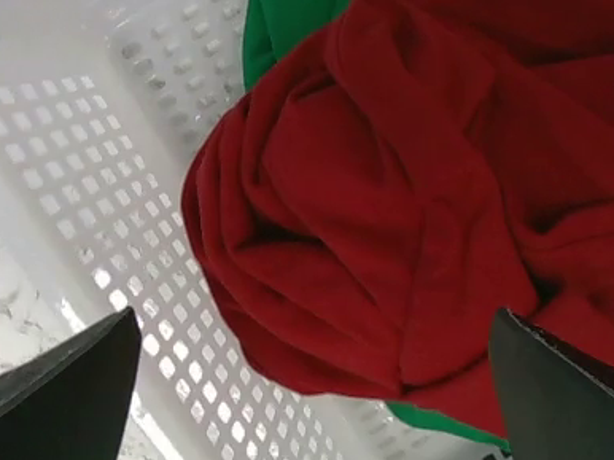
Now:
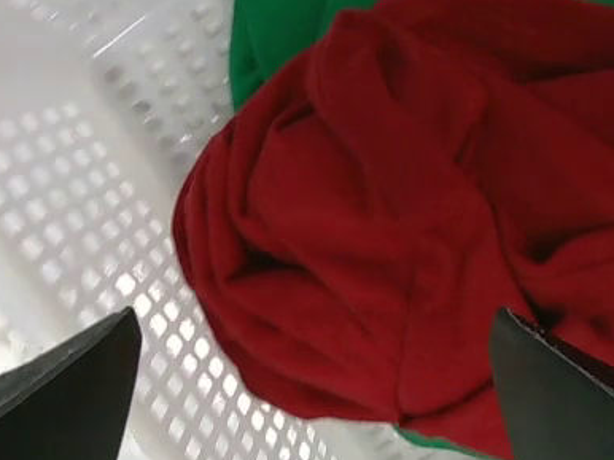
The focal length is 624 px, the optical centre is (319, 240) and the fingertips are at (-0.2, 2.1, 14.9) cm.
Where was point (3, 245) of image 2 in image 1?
[24, 197]
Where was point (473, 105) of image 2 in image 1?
[482, 82]
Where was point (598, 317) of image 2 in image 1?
[595, 292]
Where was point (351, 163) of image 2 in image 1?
[364, 133]
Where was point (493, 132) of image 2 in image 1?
[501, 110]
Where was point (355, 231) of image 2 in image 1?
[365, 200]
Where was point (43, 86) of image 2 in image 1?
[63, 55]
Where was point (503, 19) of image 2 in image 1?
[511, 6]
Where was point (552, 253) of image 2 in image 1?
[554, 225]
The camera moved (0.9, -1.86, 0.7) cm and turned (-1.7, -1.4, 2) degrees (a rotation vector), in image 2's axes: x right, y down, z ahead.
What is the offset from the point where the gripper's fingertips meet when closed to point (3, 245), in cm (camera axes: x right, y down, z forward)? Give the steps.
Match in image 1: (24, 197)
Lens distortion: small
With the camera's turn undone = (24, 197) rotated by (1.7, 1.4, -2) degrees = (40, 189)
Disparity in y = 189 - 245 = -56 px
Pixels from centre = 189 - 240 = -51 px
Depth = (focal length * move down - pixels from centre * move ahead) / disparity = (624 * (-1.86) - (-51) * 0.7) / (-56) = (-1160.64 - (-35.7)) / (-56) = -1124.94 / (-56) = 20.1 cm
Right of the camera = (x - centre x) * depth / focal length = (3 - 319) * 20.1 / 624 = -10.2 cm
Down from the camera = (y - centre y) * depth / focal length = (245 - 240) * 20.1 / 624 = 0.2 cm
From the fingertips = (right, down, depth) - fingertips = (-10.2, 0.2, 20.1) - (-0.2, 2.1, 14.9) = (-10.0, -1.9, 5.2) cm
Is that point where the fingertips would close? no
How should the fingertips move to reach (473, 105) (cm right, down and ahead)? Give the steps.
Match in image 1: (482, 82)
Lens distortion: small
With the camera's turn undone = (482, 82) rotated by (1.7, 1.4, -2) degrees = (494, 55)
Disparity in y = 55 - 105 = -50 px
Pixels from centre = 55 - 240 = -185 px
Depth = (focal length * move down - pixels from centre * move ahead) / disparity = (624 * (-1.86) - (-185) * 0.7) / (-50) = (-1160.64 - (-129.5)) / (-50) = -1031.14 / (-50) = 20.6 cm
Right of the camera = (x - centre x) * depth / focal length = (473 - 319) * 20.6 / 624 = 5.1 cm
Down from the camera = (y - centre y) * depth / focal length = (105 - 240) * 20.6 / 624 = -4.5 cm
From the fingertips = (right, down, depth) - fingertips = (5.1, -4.5, 20.6) - (-0.2, 2.1, 14.9) = (5.3, -6.6, 5.7) cm
Is that point where the fingertips would close? no
